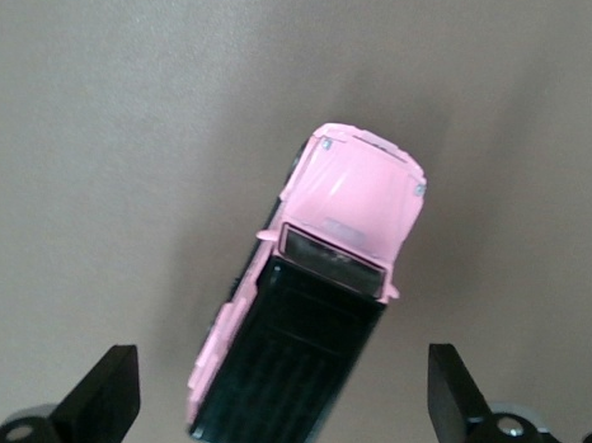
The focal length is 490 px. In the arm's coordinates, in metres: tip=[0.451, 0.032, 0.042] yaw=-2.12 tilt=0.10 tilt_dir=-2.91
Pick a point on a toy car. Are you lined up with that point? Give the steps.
Toy car: pixel (309, 307)
Where the gripper would land: (284, 354)
Error right in the picture ≈ 0.008 m
Error up in the picture ≈ 0.016 m
Picture right, in the arm's axes = (cos(yaw), sin(yaw)) = (cos(-2.12), sin(-2.12)) = (-0.522, -0.853)
Picture up, in the arm's axes = (-sin(yaw), cos(yaw)) = (0.853, -0.522)
Move = error right · picture right + error up · picture up = 0.008 · (-0.522, -0.853) + 0.016 · (0.853, -0.522) = (0.009, -0.015) m
Target = tip + move = (0.451, 0.032) + (0.009, -0.015) = (0.460, 0.017) m
Length of the move = √(0.009² + (-0.015)²) = 0.017 m
Lined up (within 0.02 m)? 0.017 < 0.02, so yes
